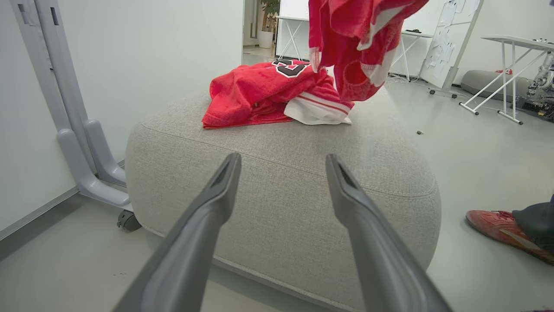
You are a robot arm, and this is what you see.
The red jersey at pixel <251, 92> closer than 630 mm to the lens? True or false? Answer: True
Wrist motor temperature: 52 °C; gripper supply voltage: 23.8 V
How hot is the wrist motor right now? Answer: The wrist motor is at 52 °C.
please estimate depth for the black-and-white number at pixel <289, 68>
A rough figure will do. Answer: 339 mm
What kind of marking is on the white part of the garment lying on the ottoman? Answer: Red stripes
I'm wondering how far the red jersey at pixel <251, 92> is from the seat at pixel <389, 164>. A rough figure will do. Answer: 231 mm
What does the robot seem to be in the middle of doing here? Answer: Handling clothes
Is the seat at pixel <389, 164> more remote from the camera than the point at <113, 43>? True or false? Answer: False
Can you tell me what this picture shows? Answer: A two-fingered gripper faces a rounded grey ottoman with red and white clothing on top, while another red garment hangs above it in a bright room with folding tables.
